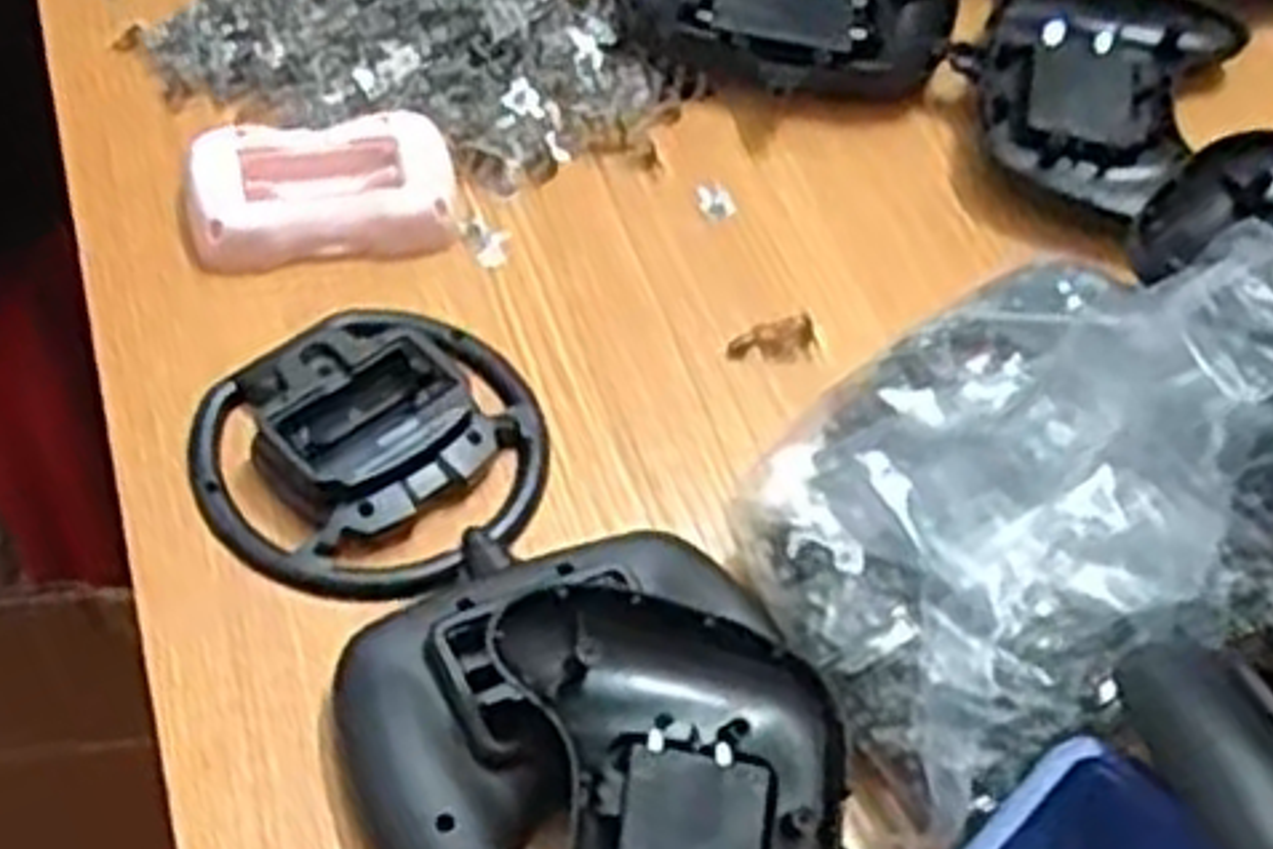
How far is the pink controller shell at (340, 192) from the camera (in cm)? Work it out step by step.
Opposite edges: (182, 202), (459, 179)
Actual span ≈ 9.1 cm
Span in the image = √((459 − 182)² + (202 − 179)²) = 278 px
Focal length ≈ 1590 px
Distance = focal length × actual span ÷ span in the image = 1590 × 9.1 ÷ 278 = 52.0 cm
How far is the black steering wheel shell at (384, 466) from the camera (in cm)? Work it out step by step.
Opposite edges: (186, 457), (551, 457)
Actual span ≈ 10.7 cm
Span in the image = 551 − 186 = 365 px
Distance = focal length × actual span ÷ span in the image = 1590 × 10.7 ÷ 365 = 46.6 cm
